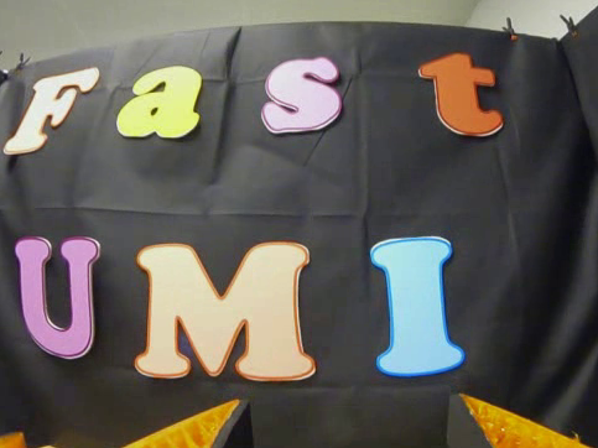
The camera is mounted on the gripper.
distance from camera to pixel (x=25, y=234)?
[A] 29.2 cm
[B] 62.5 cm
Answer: [B] 62.5 cm
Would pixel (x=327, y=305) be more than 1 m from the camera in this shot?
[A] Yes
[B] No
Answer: [B] No
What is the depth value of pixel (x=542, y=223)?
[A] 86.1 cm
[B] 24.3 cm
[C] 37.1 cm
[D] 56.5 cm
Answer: [D] 56.5 cm
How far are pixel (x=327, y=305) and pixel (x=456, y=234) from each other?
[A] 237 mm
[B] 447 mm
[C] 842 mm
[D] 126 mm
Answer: [A] 237 mm
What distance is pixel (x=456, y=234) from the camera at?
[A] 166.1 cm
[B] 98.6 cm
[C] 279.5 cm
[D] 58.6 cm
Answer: [D] 58.6 cm
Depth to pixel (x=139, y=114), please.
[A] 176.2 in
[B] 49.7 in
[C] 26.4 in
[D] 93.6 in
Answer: [C] 26.4 in
